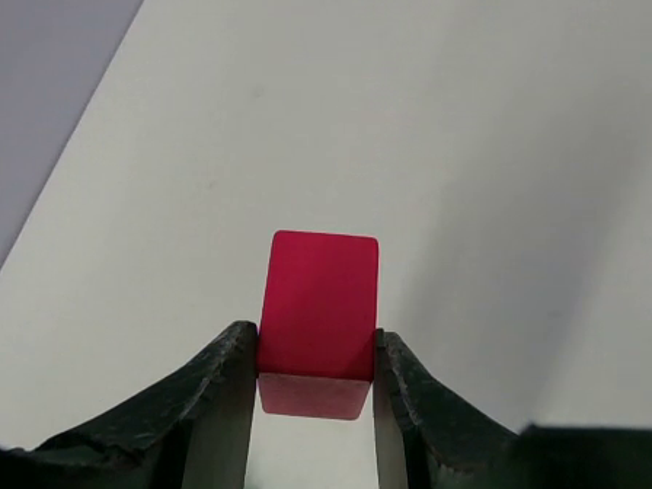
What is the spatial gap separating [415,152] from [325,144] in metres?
0.068

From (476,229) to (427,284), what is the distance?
51 mm

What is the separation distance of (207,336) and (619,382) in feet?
0.918

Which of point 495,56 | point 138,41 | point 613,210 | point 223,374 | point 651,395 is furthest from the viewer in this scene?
point 138,41

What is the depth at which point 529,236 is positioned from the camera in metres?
0.382

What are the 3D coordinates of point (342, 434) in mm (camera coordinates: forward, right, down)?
(377, 11, 128)

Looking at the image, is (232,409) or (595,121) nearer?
(232,409)

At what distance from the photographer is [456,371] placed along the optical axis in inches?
14.57

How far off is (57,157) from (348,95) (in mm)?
258

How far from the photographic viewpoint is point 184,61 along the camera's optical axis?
1.593ft

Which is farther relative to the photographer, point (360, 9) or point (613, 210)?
point (360, 9)

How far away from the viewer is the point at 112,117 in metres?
0.490

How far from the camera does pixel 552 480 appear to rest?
3.4 cm

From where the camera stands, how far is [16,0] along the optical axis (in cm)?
41.9

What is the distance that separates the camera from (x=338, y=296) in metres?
0.150

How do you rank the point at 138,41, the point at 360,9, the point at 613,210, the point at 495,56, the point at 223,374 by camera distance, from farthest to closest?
the point at 138,41 → the point at 360,9 → the point at 495,56 → the point at 613,210 → the point at 223,374

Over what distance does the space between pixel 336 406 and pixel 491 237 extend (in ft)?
0.852

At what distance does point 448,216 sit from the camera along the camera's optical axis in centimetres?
39.8

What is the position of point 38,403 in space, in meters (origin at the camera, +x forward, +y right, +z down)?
(0.438, -0.223, 0.124)

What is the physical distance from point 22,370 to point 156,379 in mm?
118

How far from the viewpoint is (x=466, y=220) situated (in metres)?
0.395

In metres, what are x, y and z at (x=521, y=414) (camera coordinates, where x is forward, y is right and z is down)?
(0.354, 0.124, 0.108)

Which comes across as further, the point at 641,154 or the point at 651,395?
the point at 641,154
